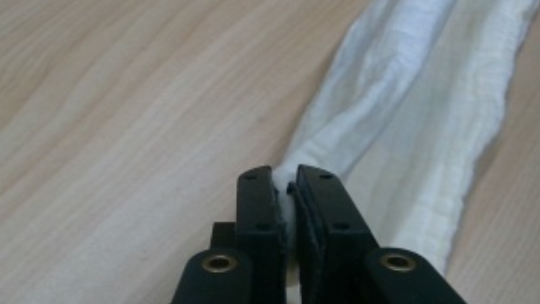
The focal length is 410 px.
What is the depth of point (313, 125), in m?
0.18
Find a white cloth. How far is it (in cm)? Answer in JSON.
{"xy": [401, 120], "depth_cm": 19.5}
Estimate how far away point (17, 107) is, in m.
0.19
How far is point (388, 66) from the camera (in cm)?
18.8
